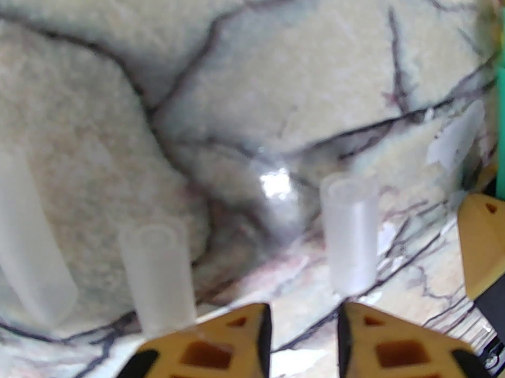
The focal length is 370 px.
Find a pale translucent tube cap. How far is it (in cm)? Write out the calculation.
Location: (348, 196)
Edges: (324, 234), (377, 234)
Span in pixels = 377 - 324 = 53 px
Actual span ~ 1.5 cm
Distance = focal length * actual span / span in pixels = 370 * 1.5 / 53 = 10.5 cm
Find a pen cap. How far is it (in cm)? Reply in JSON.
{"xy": [155, 252], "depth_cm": 7.8}
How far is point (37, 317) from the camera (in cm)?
6.4
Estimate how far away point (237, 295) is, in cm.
9.6
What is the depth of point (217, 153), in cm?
7.9
